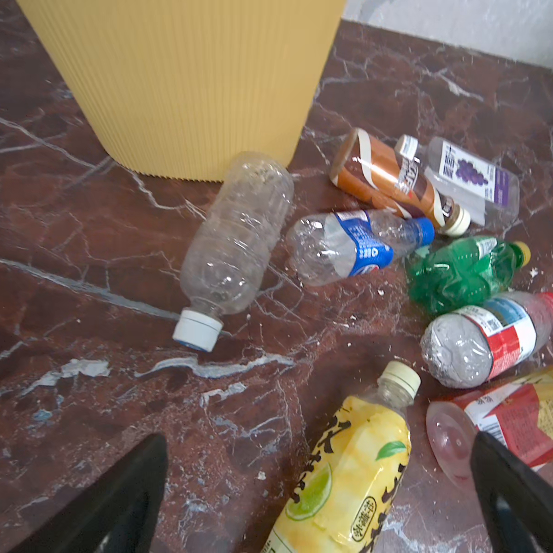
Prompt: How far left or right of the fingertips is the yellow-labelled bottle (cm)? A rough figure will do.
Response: Roughly 2cm to the right for the yellow-labelled bottle.

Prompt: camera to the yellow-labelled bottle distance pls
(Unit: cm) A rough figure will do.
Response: I'd say 20cm.

